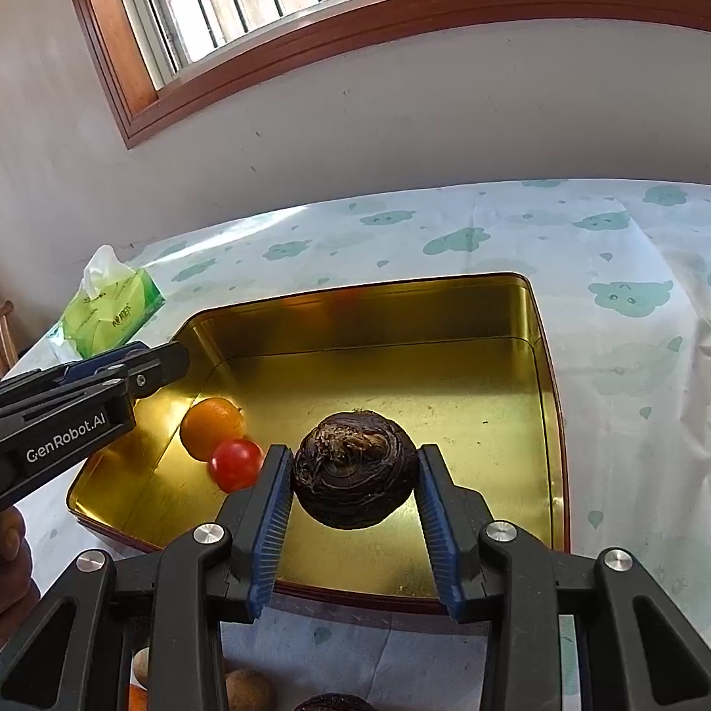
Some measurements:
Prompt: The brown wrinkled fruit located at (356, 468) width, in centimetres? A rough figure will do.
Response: 4 centimetres.

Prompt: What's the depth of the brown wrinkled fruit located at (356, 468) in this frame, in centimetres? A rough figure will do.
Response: 11 centimetres.

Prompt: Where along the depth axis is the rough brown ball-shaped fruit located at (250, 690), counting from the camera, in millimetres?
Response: 108 millimetres.

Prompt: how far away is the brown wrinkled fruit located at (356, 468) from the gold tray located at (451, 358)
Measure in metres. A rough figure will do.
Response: 0.16 metres.

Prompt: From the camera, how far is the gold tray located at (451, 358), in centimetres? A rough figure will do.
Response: 25 centimetres.

